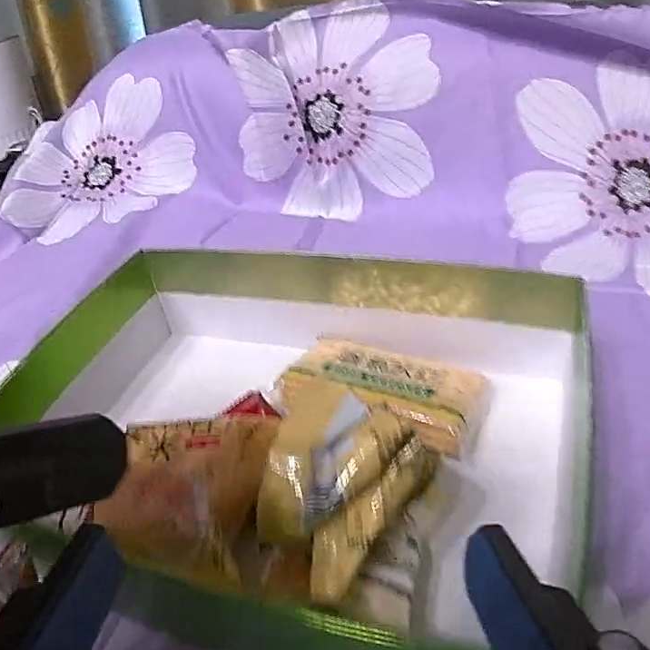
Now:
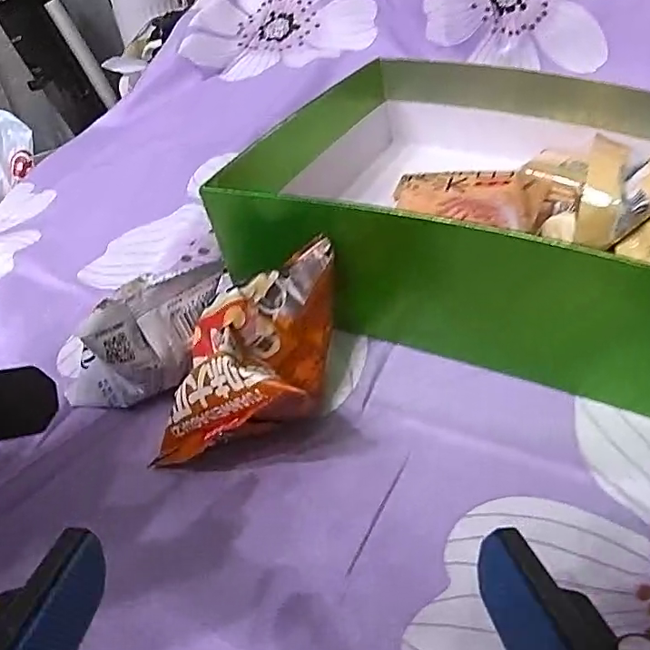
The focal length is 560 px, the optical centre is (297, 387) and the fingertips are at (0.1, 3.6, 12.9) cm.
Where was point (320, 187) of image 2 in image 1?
[85, 405]
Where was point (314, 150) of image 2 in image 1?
[79, 363]
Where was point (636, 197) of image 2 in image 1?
[326, 485]
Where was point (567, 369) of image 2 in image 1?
out of view
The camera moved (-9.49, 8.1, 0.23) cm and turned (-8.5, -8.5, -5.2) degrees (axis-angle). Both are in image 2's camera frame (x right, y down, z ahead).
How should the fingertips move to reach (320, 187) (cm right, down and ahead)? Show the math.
Match in image 1: (85, 405)
Lens distortion: too large to triangulate
Estimated depth ≈ 32.0 cm
Right of the camera ≈ 1.3 cm
Down from the camera ≈ -12.0 cm
Offset = (right, down, depth) − fingertips = (1.3, -12.0, 32.0) − (0.1, 3.6, 12.9) = (1.2, -15.6, 19.1) cm
If I closed now, would that point be between the fingertips? no
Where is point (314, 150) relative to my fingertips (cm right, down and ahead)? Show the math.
Match in image 1: (79, 363)
Lens distortion: too large to triangulate
Estimated depth ≈ 30.5 cm
Right of the camera ≈ 1.0 cm
Down from the camera ≈ -13.8 cm
Offset = (right, down, depth) − fingertips = (1.0, -13.8, 30.5) − (0.1, 3.6, 12.9) = (0.9, -17.4, 17.6) cm
If I closed now, would that point be between the fingertips? no
